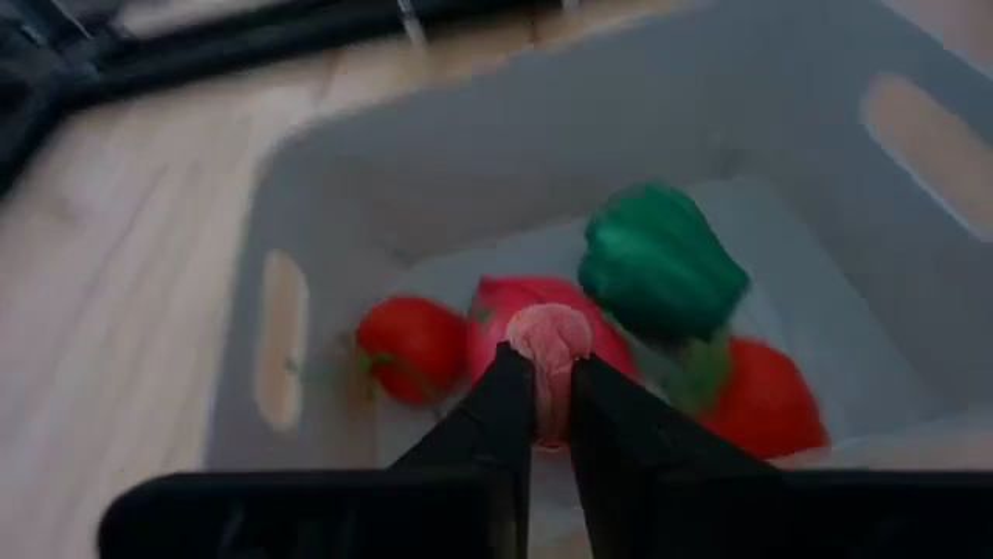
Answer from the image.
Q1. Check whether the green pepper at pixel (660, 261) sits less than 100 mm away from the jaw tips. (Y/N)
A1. Y.

